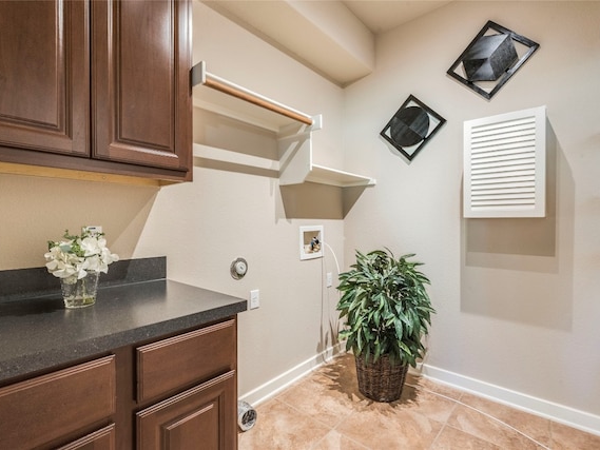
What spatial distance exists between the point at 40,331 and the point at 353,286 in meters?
1.68

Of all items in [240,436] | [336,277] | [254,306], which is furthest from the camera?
[336,277]

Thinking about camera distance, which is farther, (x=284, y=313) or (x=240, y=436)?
(x=284, y=313)

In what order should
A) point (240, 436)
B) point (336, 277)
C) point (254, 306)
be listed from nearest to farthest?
point (240, 436), point (254, 306), point (336, 277)

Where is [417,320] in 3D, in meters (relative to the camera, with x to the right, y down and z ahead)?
(0.72, 0.59, 1.88)

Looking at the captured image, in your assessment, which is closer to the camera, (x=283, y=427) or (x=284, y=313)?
(x=283, y=427)

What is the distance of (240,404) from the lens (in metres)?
1.74

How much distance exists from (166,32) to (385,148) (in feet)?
5.94

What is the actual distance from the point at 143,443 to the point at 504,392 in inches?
85.0

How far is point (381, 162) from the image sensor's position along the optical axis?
2538 mm

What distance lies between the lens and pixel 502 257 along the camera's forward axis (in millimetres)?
2003

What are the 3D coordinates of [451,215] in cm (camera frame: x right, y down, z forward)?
(109, -7, 220)

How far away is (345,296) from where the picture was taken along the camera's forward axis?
207 centimetres

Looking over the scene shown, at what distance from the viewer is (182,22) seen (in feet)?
4.09

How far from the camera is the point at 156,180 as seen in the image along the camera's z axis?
1.37 meters

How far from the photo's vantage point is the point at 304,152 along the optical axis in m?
1.99

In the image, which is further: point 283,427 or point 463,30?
point 463,30

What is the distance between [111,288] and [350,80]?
2459mm

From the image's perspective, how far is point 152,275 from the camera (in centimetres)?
147

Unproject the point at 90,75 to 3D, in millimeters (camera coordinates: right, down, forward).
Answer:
(-697, -497, 996)

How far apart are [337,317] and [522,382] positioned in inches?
52.1

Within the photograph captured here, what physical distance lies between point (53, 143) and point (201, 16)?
1.20 metres

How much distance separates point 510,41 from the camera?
6.45ft
